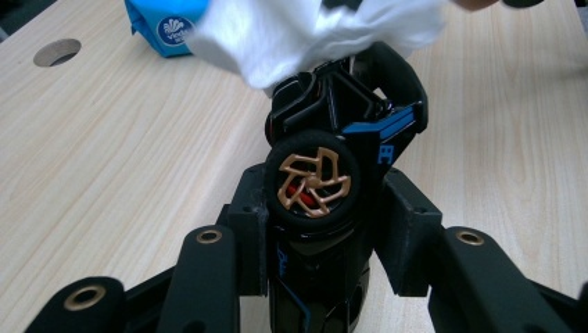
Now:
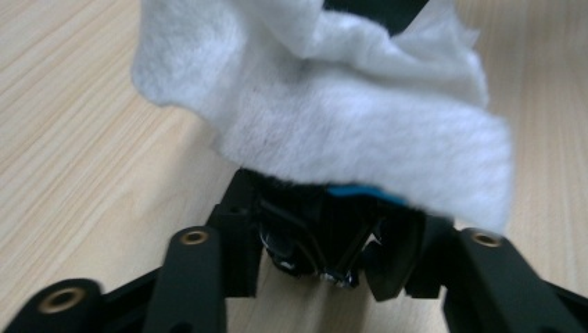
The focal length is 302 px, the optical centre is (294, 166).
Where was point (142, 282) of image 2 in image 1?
on the gripper
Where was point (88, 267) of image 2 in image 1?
out of view
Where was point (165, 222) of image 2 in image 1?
out of view
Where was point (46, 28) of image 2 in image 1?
[73, 193]
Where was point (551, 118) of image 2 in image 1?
hidden
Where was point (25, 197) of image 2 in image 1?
out of view
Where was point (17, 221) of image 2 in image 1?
out of view
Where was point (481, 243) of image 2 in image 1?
on the gripper
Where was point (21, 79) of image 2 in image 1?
[59, 248]
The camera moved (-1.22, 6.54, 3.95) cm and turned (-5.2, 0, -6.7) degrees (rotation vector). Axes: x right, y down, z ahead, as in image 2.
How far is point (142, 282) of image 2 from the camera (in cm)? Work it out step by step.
Same point in image 1: it moves with the camera, so can't triangulate
Depth by eye ≈ 6.1 cm
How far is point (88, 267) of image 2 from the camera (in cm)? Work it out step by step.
Same point in image 1: out of view, so can't triangulate
Depth by eye ≈ 11.6 cm
